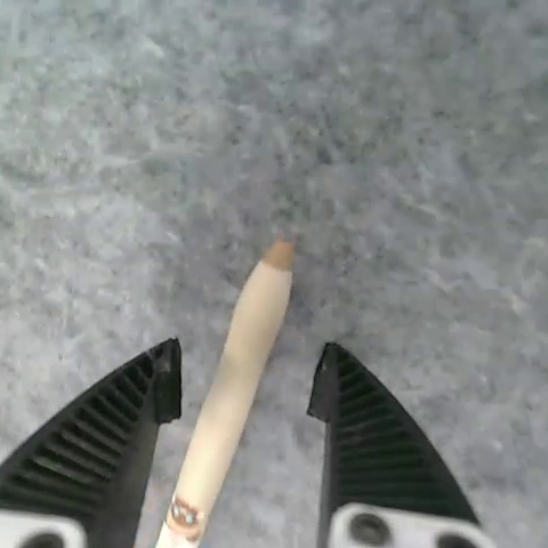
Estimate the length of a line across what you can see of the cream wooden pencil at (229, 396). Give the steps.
Actual span ≈ 1.1 cm
Edges: (210, 390), (251, 404)
Span in the image = sqrt((251 - 210)^2 + (404 - 390)^2) = 43 px
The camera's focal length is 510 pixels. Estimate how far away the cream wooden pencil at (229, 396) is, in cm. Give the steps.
Distance from the camera = focal length * actual span / span in the image = 510 * 1.1 / 43 = 13.0 cm
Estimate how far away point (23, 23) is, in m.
0.12
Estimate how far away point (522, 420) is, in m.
0.12
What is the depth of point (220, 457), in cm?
12.9
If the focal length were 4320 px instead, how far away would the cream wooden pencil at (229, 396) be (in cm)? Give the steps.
Distance from the camera = focal length * actual span / span in the image = 4320 * 1.1 / 43 = 110.5 cm
